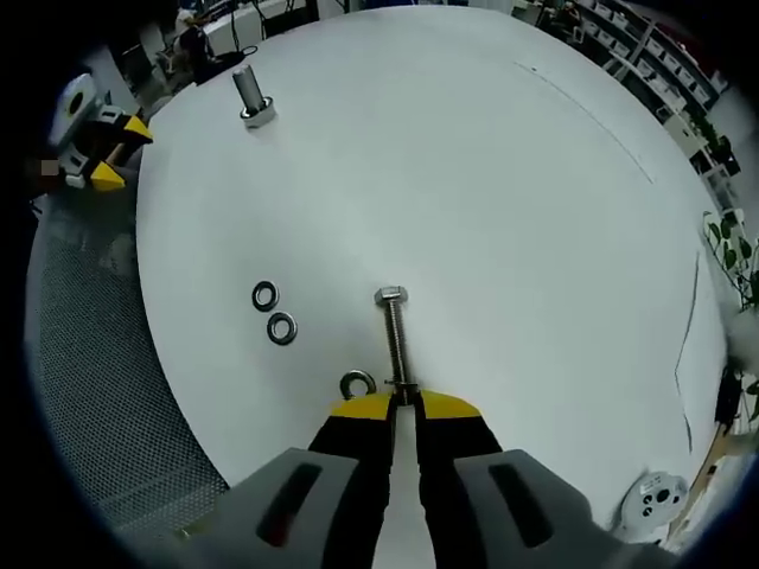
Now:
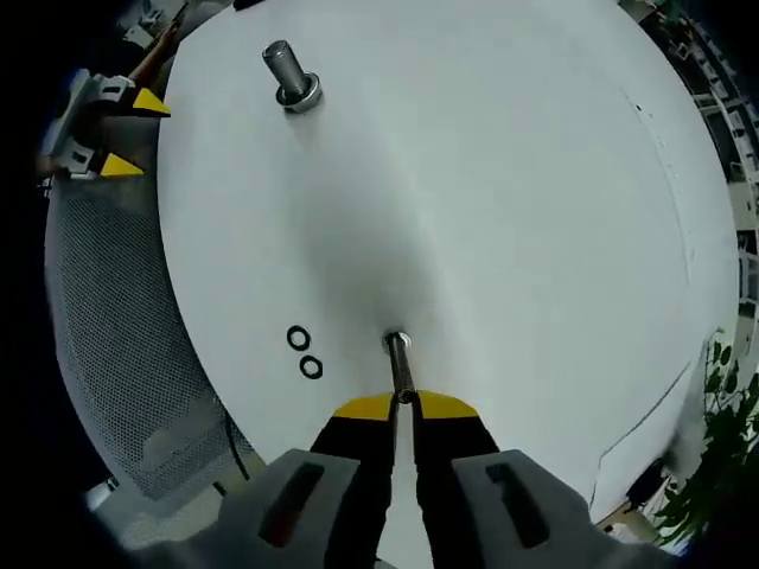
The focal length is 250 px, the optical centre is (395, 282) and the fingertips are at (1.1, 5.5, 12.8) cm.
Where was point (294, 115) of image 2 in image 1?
[254, 129]
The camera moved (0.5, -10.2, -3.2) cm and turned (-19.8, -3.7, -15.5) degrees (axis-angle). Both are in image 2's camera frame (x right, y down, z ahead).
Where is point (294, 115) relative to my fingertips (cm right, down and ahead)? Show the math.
In image 1: (254, 129)
Lens distortion: too large to triangulate
Estimated depth ≈ 15.8 cm
Right of the camera ≈ -8.3 cm
Down from the camera ≈ -13.6 cm
Offset = (right, down, depth) - fingertips = (-8.3, -13.6, 15.8) - (1.1, 5.5, 12.8) = (-9.4, -19.1, 3.0) cm
Would closing now pinch that exact spot? no
